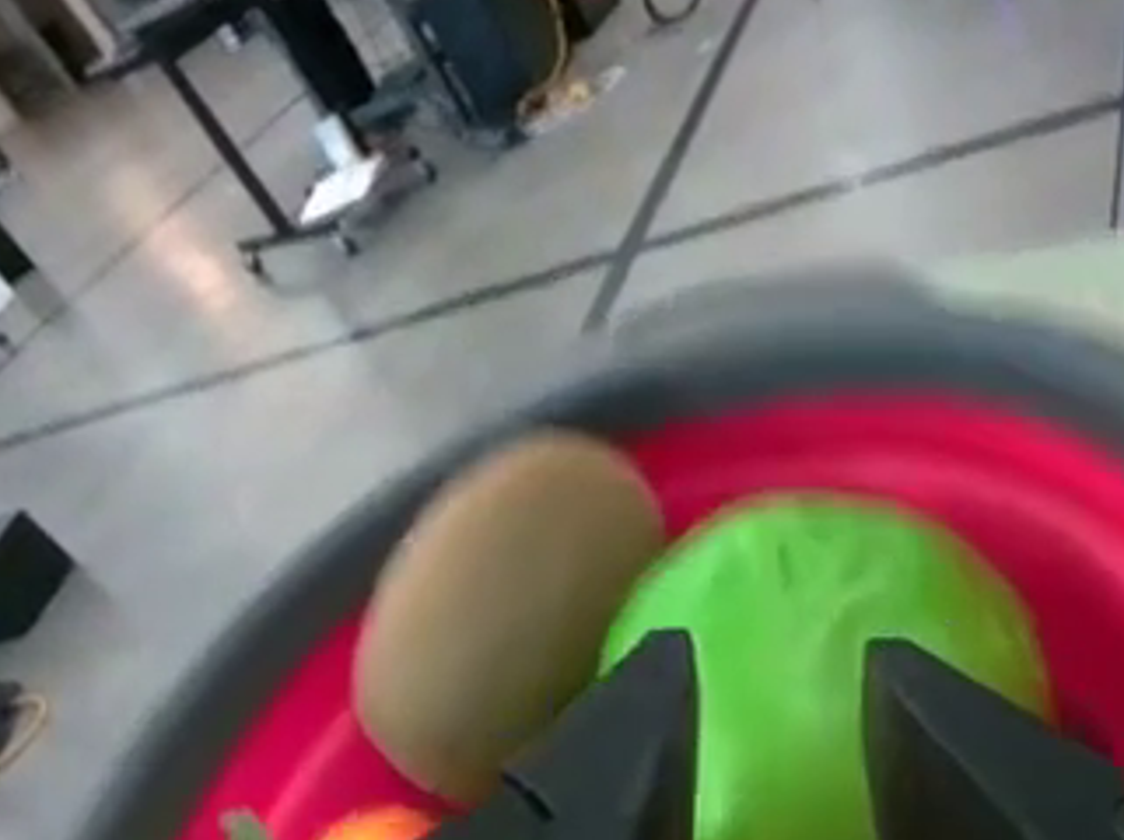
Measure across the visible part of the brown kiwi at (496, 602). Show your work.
Real span ≈ 6.9 cm
Edge pixels: (373, 737), (629, 459)
Span in the image = √((629 - 373)² + (737 - 459)²) = 378 px
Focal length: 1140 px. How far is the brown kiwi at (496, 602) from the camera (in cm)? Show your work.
Distance = focal length × real span / span in the image = 1140 × 6.9 / 378 = 20.8 cm
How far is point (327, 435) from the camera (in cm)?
279.8
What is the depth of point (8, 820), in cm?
213.6
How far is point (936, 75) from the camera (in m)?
2.917
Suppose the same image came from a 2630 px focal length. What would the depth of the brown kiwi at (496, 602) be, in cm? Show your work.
Distance = focal length × real span / span in the image = 2630 × 6.9 / 378 = 48.0 cm
